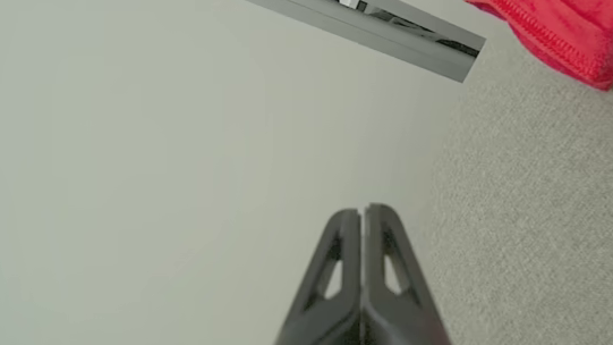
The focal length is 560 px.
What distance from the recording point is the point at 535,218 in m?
0.262

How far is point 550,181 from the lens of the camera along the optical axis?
260mm

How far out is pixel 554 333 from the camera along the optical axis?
0.751 feet

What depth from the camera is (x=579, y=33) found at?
17.1 centimetres
